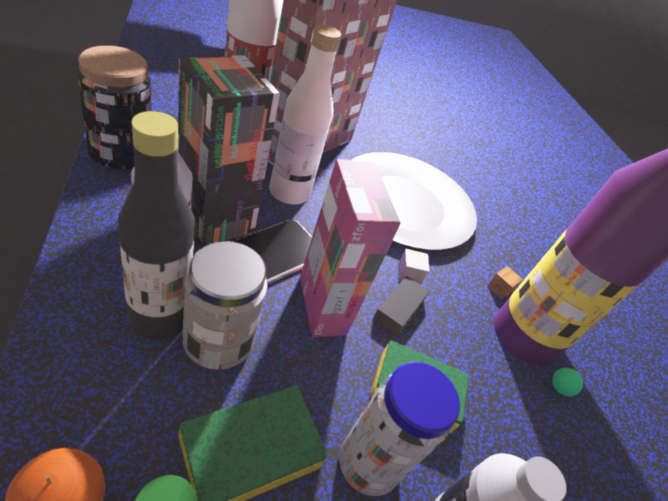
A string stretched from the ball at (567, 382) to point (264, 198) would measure 0.441 meters.
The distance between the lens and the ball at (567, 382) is 0.530 meters.
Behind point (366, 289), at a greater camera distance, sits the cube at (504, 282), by 0.153 meters.
